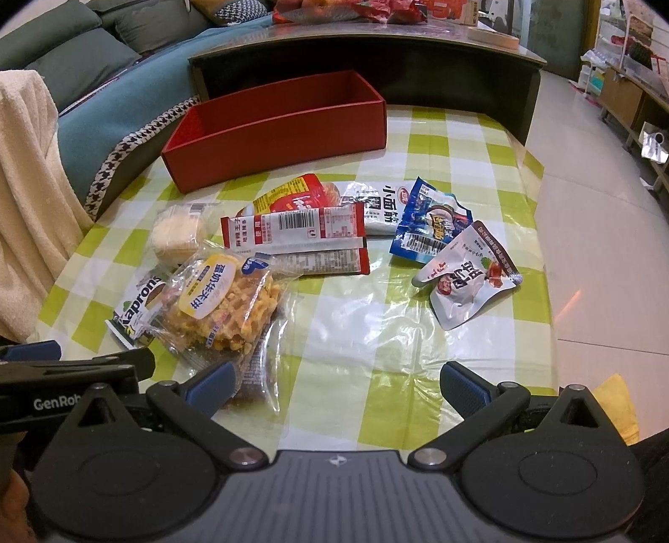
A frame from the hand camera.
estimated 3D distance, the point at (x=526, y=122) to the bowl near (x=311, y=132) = not in frame
depth at the empty red box near (x=284, y=129) = 13.7in
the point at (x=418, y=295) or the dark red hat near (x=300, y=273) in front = can't see any dark red hat
the point at (x=71, y=349) ↔ the point at (x=520, y=256) distance = 19.2in
white pouch (x, y) = (x=465, y=280)
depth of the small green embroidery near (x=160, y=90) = can't see any small green embroidery
the dark low table near (x=377, y=49) camera depth = 16.1in
